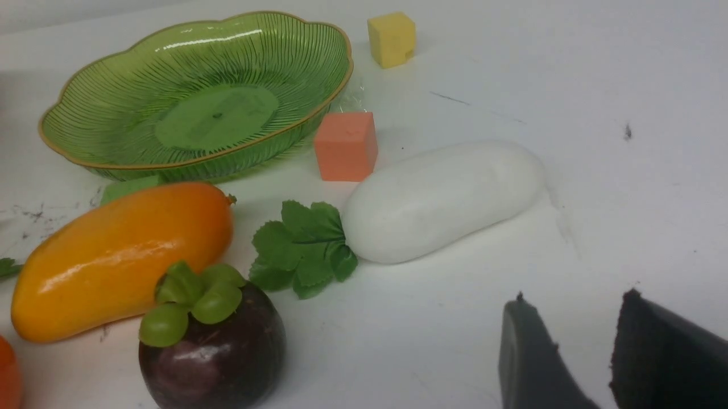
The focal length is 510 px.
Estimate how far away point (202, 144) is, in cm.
42.8
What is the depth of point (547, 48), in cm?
48.8
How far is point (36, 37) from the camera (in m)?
0.671
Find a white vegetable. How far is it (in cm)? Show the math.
Location: (466, 185)
Edges: (345, 235), (537, 157)
Apparent size = sqrt((537 - 345)^2 + (235 - 157)^2) = 207 px
Physical size: about 12.5 cm
Depth = focal length * physical size / apparent size = 510 * 12.5 / 207 = 30.8 cm
